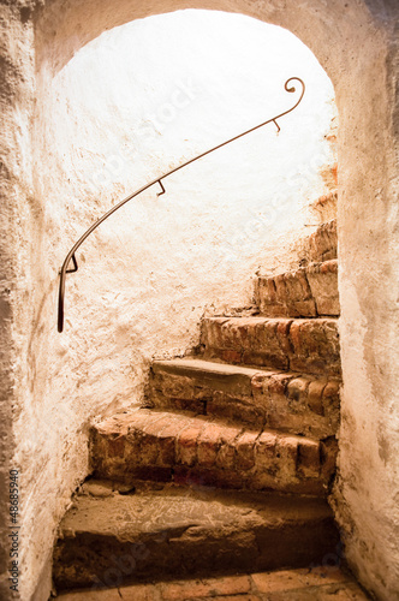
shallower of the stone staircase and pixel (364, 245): Pixel (364, 245)
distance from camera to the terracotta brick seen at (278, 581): 1.55 meters
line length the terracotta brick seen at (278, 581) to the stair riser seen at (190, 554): 0.34 meters
